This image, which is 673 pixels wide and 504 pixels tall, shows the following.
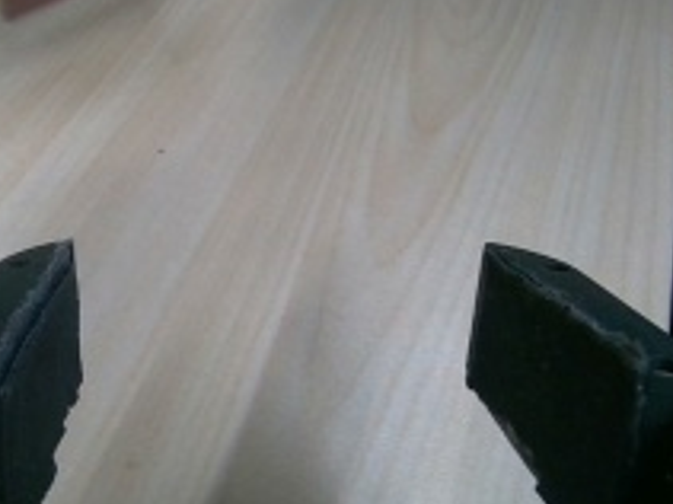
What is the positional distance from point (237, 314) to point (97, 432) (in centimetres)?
3.7

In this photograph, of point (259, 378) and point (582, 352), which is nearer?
point (582, 352)

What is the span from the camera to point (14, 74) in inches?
6.07

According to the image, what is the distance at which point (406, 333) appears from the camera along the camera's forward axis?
0.502 feet

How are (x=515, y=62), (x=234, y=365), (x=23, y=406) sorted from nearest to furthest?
(x=23, y=406), (x=234, y=365), (x=515, y=62)

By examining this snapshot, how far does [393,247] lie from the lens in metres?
0.164

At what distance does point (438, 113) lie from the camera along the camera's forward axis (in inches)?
7.50

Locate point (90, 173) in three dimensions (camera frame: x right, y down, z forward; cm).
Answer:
(-5.5, -1.8, 14.8)

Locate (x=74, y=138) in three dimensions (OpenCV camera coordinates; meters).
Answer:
(-0.060, -0.026, 0.151)

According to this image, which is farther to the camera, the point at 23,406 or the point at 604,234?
the point at 604,234

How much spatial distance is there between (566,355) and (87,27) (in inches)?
5.55

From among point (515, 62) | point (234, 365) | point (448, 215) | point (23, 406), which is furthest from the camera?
point (515, 62)

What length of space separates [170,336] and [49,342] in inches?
2.25

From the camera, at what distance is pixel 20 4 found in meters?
0.140

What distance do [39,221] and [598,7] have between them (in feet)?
0.619

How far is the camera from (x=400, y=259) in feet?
0.532

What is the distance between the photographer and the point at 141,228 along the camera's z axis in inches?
5.71

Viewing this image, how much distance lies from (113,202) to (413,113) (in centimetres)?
8.4

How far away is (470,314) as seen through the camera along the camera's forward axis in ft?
0.528

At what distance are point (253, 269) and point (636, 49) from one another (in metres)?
0.151

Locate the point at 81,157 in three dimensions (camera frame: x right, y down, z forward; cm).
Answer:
(-5.7, -2.1, 14.9)

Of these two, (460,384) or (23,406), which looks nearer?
(23,406)

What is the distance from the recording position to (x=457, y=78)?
0.200 m
